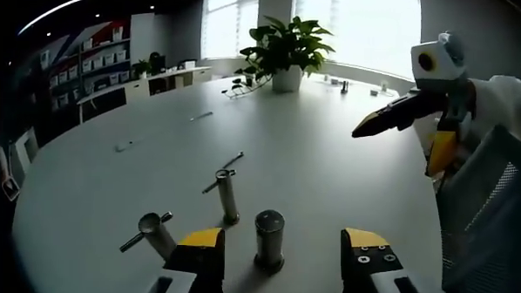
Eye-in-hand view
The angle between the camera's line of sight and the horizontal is 28°.
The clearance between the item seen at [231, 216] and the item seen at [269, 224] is 52 millimeters.
